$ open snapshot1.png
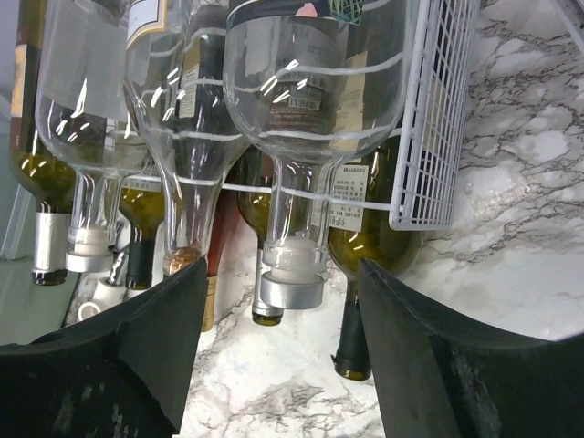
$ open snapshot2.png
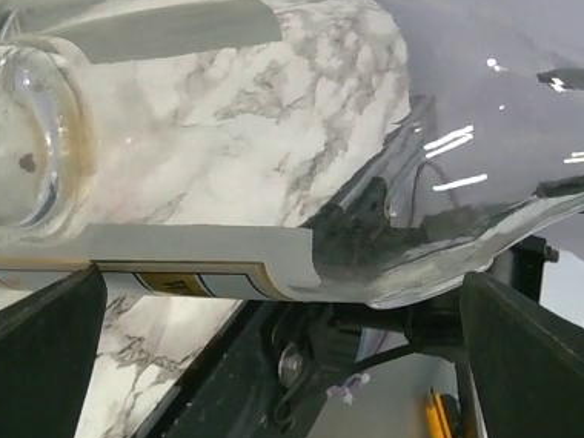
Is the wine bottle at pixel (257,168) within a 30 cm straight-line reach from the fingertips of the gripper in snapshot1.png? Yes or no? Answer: yes
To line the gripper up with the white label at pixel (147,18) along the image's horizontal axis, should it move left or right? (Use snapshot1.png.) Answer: left
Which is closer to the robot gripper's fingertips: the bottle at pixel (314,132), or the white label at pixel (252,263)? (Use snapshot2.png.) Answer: the white label
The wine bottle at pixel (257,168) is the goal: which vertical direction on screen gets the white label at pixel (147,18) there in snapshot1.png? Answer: down
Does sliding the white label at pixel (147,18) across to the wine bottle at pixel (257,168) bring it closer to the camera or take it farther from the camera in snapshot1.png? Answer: farther
